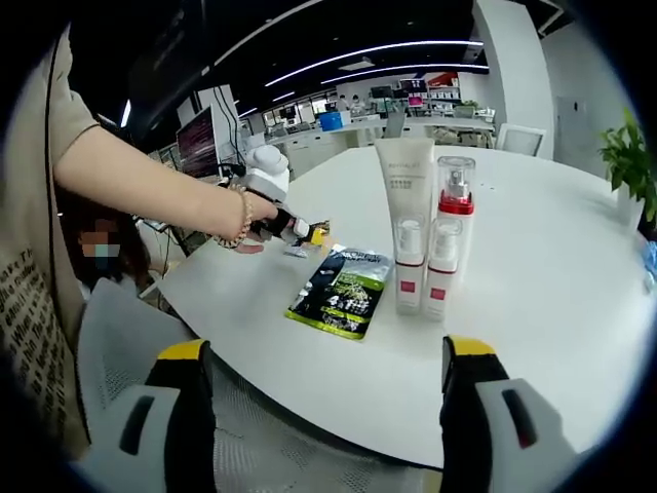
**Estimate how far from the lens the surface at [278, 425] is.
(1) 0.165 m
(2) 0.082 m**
1

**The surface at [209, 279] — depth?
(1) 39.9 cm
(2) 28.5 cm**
1

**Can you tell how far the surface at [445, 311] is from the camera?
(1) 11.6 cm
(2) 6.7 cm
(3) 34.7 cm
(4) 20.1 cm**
4

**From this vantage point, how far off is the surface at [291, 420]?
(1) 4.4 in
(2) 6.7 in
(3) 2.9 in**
2

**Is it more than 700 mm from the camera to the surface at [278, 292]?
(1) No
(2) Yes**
1

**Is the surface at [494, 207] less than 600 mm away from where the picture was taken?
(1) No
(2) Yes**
2

